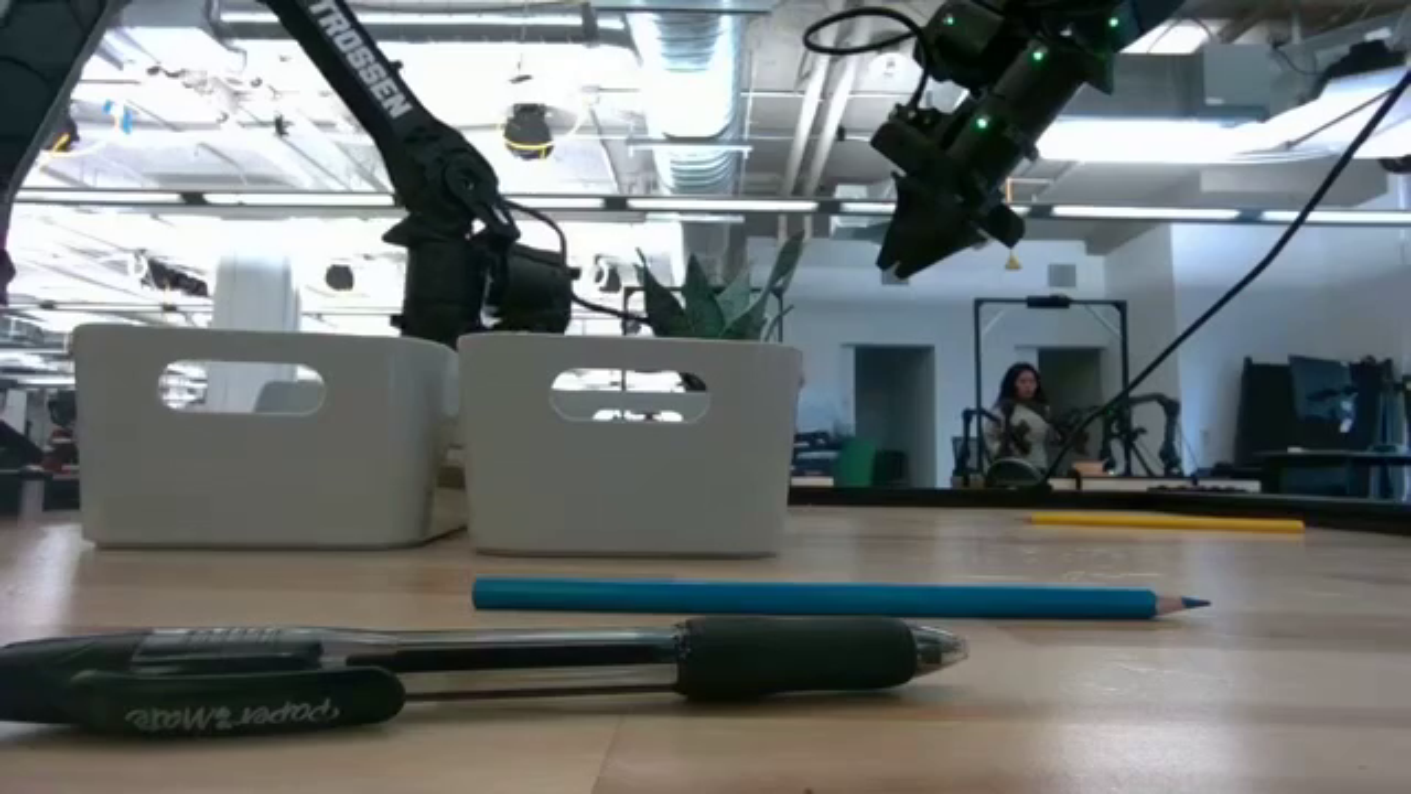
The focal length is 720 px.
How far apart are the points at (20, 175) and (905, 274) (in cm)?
61.9
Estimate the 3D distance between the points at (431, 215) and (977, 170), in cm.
43.5
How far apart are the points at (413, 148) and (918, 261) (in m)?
0.42
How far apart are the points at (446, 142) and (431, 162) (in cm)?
2.2
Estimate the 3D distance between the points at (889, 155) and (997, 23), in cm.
14.8
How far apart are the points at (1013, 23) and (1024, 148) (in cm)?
10.0
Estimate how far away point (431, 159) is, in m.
0.55
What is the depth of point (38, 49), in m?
0.41
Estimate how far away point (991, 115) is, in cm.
55.4
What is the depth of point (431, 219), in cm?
58.3
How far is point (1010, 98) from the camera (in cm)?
54.6
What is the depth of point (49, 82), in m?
0.42
